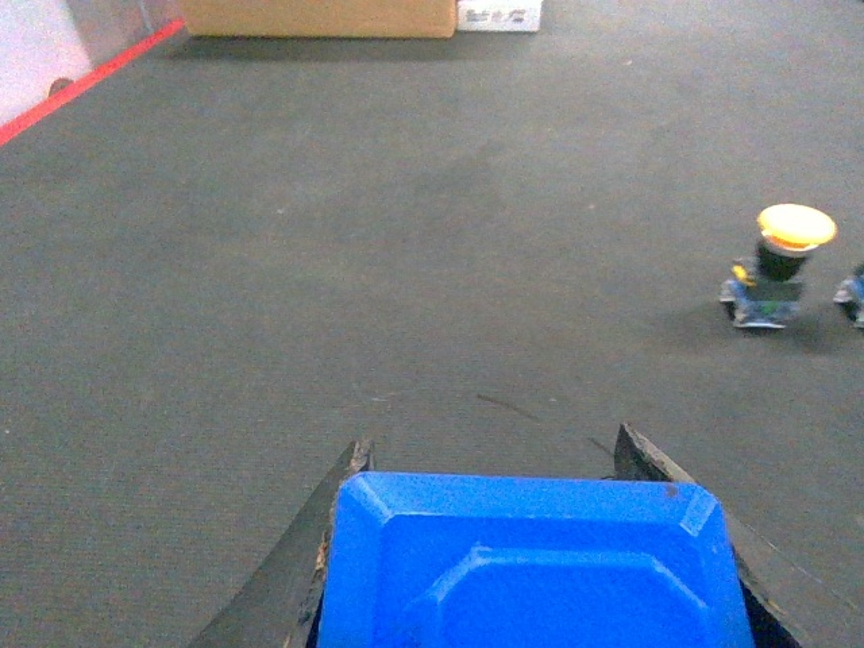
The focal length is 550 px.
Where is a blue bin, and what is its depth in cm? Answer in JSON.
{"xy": [463, 560], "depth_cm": 6.0}
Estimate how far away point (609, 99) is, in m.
0.69
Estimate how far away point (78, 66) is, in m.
0.81
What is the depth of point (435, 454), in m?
0.30
